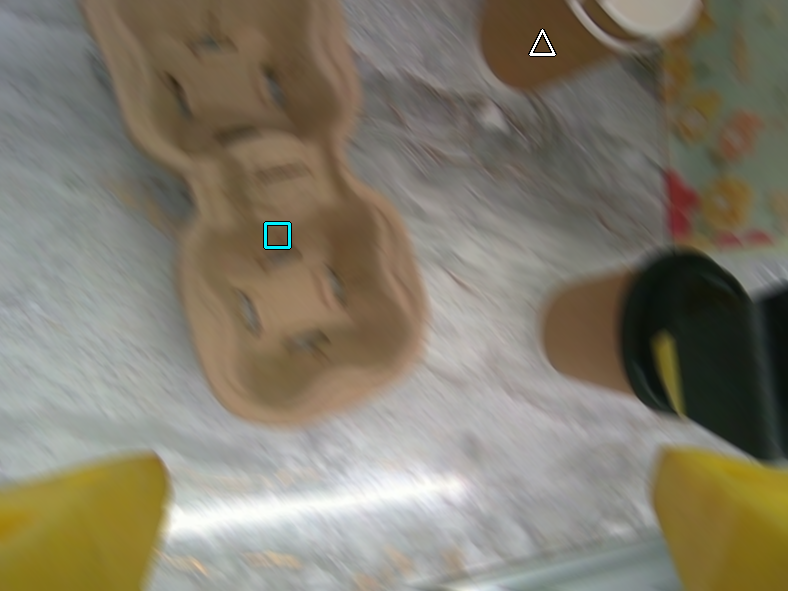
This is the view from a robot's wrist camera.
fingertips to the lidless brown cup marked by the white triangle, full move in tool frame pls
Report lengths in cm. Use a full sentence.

The gripper-frame move from the fingertips to the lidless brown cup marked by the white triangle is 7.3cm to the right, 8.4cm up and 22.5cm forward.

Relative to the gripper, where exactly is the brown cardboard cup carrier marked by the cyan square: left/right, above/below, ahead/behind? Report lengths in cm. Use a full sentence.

To land the fingertips on the brown cardboard cup carrier marked by the cyan square, translate the gripper 6.0cm to the left, 0.0cm up and 14.5cm forward.

